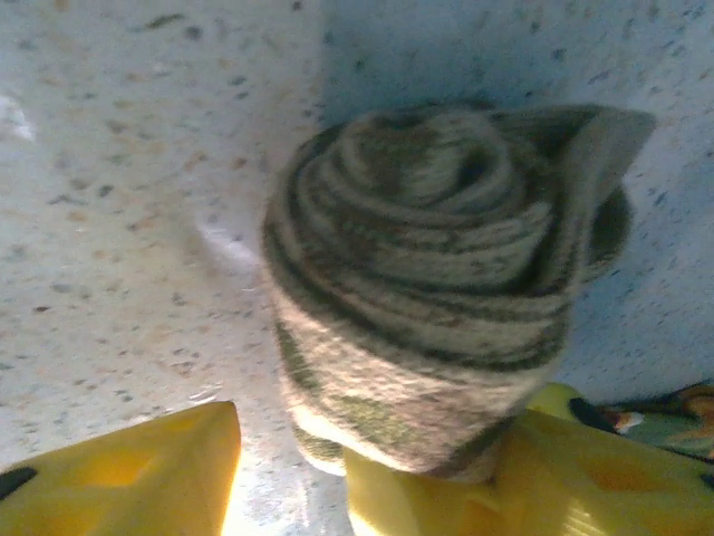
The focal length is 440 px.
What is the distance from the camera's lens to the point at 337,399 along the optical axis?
0.230ft

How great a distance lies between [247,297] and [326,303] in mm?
46

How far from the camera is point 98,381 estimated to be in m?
0.106

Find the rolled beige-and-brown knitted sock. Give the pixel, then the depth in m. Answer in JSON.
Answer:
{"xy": [424, 302], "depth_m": 0.059}

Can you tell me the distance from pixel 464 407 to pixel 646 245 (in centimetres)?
11.1

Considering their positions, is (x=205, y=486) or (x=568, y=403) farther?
(x=568, y=403)

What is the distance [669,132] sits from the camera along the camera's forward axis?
0.359 feet

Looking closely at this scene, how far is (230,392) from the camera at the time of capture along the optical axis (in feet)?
0.411

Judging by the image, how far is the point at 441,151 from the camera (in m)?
0.065

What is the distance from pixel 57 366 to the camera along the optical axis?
9.9 cm

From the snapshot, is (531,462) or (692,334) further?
(692,334)

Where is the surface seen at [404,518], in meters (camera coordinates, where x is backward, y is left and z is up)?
(-0.087, -0.010, -0.051)

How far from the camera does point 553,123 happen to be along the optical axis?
7.8 cm

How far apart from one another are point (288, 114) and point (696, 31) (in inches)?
3.50

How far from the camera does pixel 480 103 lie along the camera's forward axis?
8.8cm

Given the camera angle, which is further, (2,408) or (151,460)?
(2,408)

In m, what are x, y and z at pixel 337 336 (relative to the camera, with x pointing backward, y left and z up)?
(-0.061, 0.003, -0.010)
